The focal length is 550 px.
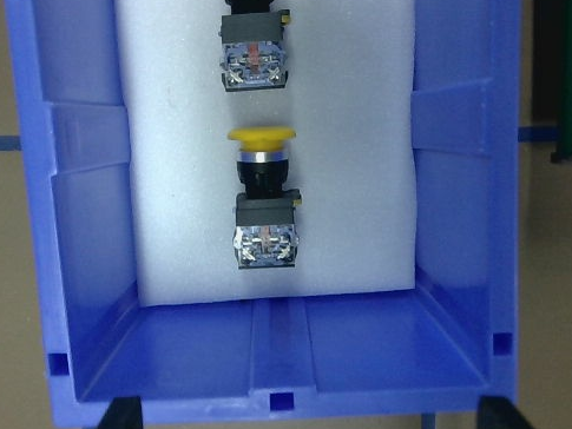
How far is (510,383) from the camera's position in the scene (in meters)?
0.236

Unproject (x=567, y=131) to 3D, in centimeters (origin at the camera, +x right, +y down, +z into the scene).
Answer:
(15.0, -4.4, 29.5)

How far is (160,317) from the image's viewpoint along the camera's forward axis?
0.322m

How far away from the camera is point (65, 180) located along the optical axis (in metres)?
0.235

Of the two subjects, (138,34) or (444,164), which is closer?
(444,164)

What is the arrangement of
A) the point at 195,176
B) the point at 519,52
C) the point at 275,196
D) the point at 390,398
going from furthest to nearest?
the point at 195,176 → the point at 275,196 → the point at 390,398 → the point at 519,52

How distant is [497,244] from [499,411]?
0.105 meters

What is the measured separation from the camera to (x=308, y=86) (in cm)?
32.1

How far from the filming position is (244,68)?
29.0cm

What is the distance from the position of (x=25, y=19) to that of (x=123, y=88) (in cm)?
10.7

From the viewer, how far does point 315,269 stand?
33.8 cm

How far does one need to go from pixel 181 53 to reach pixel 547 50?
228 millimetres

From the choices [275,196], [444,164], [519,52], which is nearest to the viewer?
[519,52]

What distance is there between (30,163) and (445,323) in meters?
0.212

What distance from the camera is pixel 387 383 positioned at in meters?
0.242

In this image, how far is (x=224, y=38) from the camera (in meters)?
0.285

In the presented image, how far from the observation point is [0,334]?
0.369m

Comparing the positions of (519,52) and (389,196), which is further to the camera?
(389,196)

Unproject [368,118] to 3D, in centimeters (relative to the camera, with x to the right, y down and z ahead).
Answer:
(4.9, -5.7, 32.5)

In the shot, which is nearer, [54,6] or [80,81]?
[54,6]

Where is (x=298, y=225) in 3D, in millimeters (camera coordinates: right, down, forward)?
(8, 7, 334)

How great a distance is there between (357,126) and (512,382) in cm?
16.2

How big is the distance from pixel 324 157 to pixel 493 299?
135 millimetres
